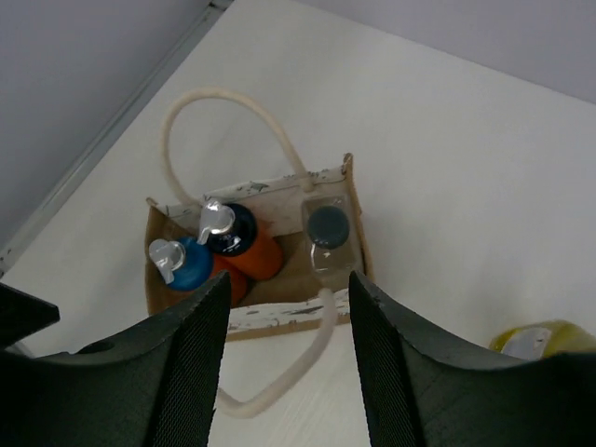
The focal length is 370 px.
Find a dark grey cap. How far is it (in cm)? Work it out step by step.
Position in the image: (328, 230)
Edge pixels: (328, 206), (328, 249)
Apparent size = 249 - 206 = 43 px
Actual size: about 3.6 cm
Depth = focal length * actual size / apparent size = 370 * 3.6 / 43 = 31.0 cm
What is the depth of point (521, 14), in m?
0.436
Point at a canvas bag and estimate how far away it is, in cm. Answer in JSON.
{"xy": [280, 304], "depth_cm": 32.0}
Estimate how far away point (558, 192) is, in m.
0.451
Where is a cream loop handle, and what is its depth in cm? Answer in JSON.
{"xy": [209, 92], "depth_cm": 29.9}
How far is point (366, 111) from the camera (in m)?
0.540
